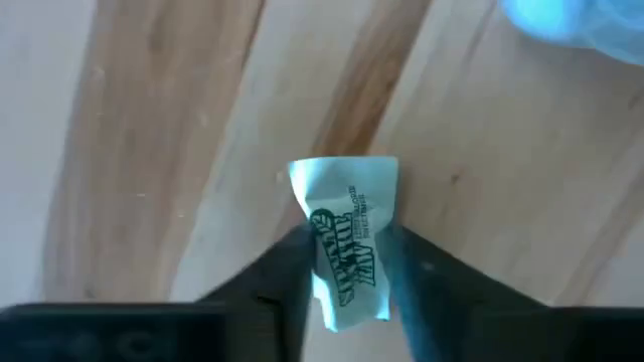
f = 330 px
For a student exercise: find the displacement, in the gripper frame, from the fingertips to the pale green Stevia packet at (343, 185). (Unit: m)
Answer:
0.005 to the left, then 0.026 up, then 0.016 back
